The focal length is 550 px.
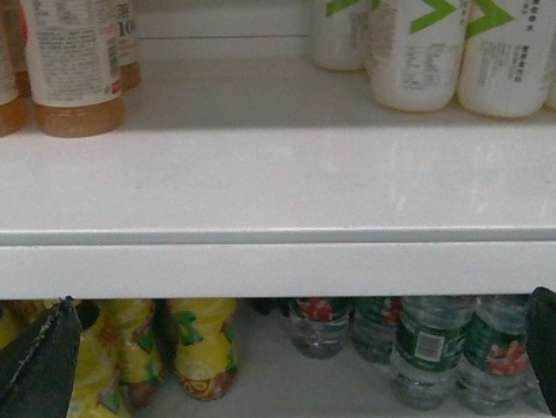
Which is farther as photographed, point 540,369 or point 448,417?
point 448,417

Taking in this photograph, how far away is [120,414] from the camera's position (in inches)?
18.39

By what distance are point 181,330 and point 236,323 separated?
0.159 meters

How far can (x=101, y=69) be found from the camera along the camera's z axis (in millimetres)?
368

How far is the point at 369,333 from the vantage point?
0.596 metres

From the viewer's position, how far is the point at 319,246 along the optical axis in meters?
0.284

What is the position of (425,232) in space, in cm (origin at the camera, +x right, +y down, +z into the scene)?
(7.5, 1.2, 28.7)

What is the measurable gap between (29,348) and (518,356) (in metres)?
0.509

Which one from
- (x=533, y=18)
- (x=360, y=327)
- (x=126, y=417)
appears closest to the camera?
(x=533, y=18)

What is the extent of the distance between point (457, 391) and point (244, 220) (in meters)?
0.384

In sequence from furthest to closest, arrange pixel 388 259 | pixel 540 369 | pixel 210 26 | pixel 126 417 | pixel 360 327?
pixel 360 327, pixel 210 26, pixel 126 417, pixel 388 259, pixel 540 369

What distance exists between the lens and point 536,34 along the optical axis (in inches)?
14.98

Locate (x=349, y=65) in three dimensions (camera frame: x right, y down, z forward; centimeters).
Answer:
(6.6, -13.5, 51.8)

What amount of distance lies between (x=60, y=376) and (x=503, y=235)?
253 mm

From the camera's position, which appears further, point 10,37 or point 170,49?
point 170,49

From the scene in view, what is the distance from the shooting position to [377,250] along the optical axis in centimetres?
28.6

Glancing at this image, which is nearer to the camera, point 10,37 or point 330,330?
point 10,37

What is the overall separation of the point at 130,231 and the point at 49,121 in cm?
14.9

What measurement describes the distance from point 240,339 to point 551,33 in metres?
0.437

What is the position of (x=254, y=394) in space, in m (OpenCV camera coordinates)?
(-0.026, 0.193, 0.569)

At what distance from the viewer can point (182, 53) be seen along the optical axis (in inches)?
22.16

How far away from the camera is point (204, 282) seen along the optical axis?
288 mm

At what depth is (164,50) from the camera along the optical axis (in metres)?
0.559
